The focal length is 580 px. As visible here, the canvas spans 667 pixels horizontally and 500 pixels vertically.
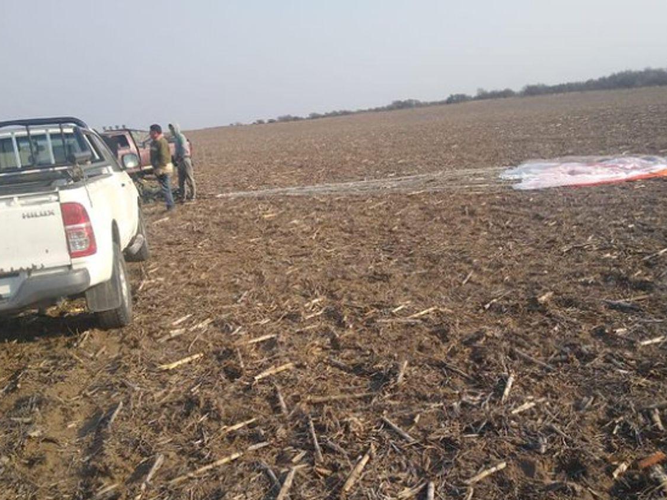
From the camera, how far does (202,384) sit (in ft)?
13.7

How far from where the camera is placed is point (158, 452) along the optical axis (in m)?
3.39

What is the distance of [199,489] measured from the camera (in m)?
3.02

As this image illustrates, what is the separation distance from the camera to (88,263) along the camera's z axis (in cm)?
445

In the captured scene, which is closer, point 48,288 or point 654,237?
point 48,288

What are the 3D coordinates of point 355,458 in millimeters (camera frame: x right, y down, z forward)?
(121, 1158, 3204)

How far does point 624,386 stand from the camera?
367 cm

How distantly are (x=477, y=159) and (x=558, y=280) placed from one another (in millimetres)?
12096

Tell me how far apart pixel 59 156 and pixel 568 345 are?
6.17m

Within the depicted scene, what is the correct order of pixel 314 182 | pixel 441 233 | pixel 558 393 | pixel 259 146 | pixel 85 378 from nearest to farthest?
pixel 558 393
pixel 85 378
pixel 441 233
pixel 314 182
pixel 259 146

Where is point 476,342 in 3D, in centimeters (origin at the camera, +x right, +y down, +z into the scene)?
(112, 72, 449)

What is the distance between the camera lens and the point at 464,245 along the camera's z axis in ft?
24.2

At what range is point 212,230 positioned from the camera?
975 centimetres

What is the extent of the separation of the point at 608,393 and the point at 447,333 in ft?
4.46

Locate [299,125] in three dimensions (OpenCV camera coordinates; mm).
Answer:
(-4304, -15991, 74175)

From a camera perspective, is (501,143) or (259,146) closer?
(501,143)

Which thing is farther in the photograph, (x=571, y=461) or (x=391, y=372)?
(x=391, y=372)

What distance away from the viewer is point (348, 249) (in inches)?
303

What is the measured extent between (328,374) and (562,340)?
180 centimetres

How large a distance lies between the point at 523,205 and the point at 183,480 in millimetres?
7758

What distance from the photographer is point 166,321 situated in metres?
5.53

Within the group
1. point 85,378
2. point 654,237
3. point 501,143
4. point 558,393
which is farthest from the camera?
point 501,143

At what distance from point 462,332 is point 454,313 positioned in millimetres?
423
